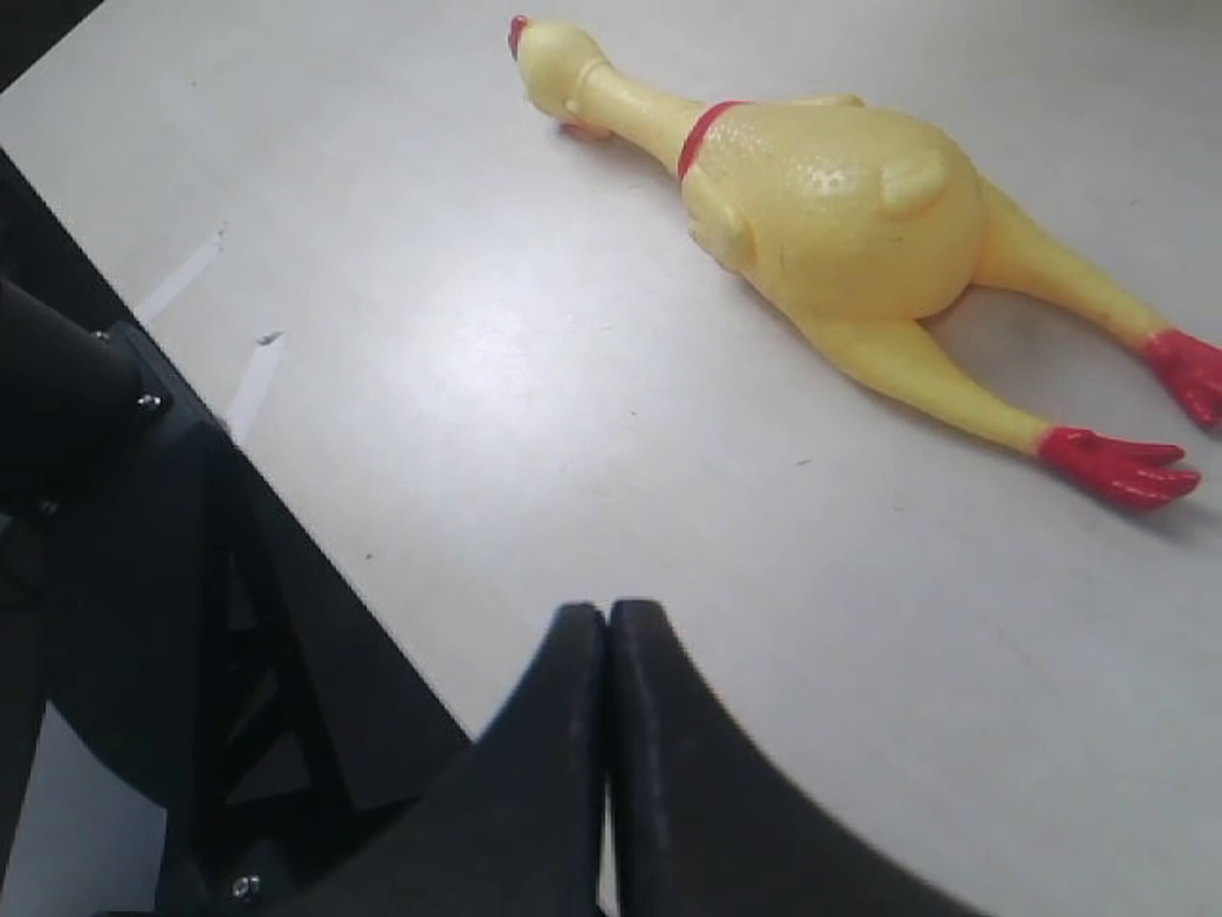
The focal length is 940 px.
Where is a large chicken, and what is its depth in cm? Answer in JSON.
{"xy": [841, 213], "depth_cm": 33.5}
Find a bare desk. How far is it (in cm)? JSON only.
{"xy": [480, 383], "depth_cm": 45.2}
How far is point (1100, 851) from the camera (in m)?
0.276
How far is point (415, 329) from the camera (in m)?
0.487
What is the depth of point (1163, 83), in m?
0.391
